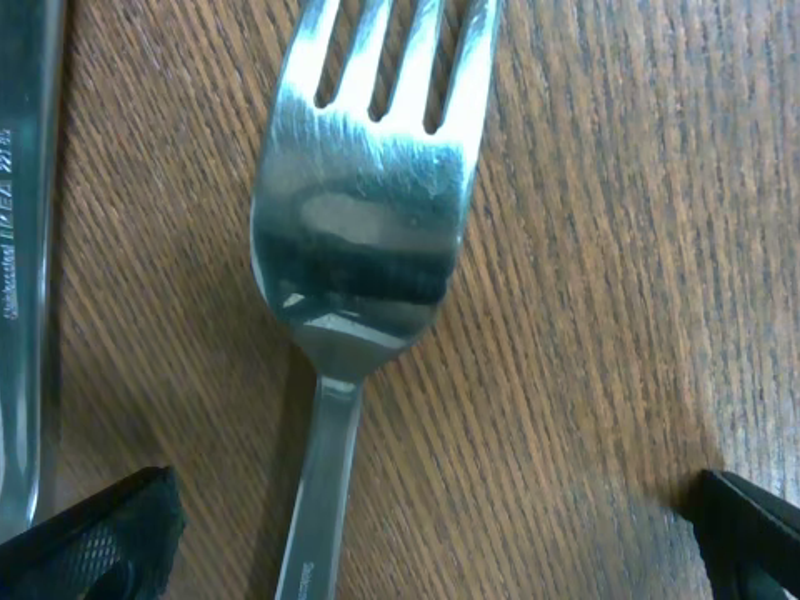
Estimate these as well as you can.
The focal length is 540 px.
What planar nudge makes the fingers point straight at the thin metal utensil at pixel (5,32)?
A. right by 0.060 meters / up by 0.074 meters
B. left by 0.060 meters / down by 0.074 meters
C. left by 0.060 meters / up by 0.074 meters
D. right by 0.060 meters / down by 0.074 meters
-> C. left by 0.060 meters / up by 0.074 meters
Project the fingertip-to-fork at pixel (364,180) vector onto the approach axis: how long is it?
-> 0.006 meters
vertical offset, wrist-cam image, gripper line to the silver handle at pixel (312,550)
-> down by 0.017 meters
The silver handle at pixel (312,550) sits on which side of the fingers, left or right?
A. right
B. left
-> B. left
Which way is the fork at pixel (364,180) from the fingertips, left or right, and how far?
-> left by 0.010 meters
What's the remaining forward stroke to the thin metal utensil at pixel (5,32)?
-> 0.013 meters
